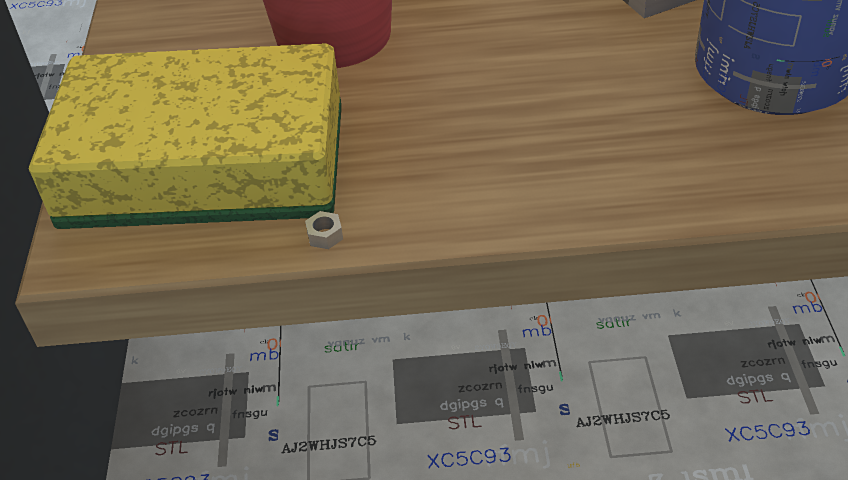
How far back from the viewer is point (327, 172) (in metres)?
0.39

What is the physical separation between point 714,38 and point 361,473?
0.97 meters

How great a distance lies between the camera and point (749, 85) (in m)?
0.43

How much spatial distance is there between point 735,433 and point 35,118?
3.046 feet

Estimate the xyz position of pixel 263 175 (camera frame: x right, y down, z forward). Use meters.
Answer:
(-0.060, -0.024, 0.391)

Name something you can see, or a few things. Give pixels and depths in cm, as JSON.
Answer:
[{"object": "sponge", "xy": [191, 137], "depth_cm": 39.6}]

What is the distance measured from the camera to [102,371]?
1.34 m

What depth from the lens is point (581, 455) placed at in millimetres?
1309

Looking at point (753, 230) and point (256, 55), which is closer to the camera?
point (753, 230)

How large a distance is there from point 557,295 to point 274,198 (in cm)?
11.6

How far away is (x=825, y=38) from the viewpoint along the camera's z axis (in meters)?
0.40

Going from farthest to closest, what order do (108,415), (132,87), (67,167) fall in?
(108,415)
(132,87)
(67,167)

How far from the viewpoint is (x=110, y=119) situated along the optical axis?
40.6cm

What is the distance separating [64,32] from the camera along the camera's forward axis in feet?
6.64

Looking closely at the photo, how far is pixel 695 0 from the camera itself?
0.50 meters

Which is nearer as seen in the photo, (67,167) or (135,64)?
(67,167)

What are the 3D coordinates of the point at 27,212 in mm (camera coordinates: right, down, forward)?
(-429, -30, 1127)

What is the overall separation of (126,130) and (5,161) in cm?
74.8
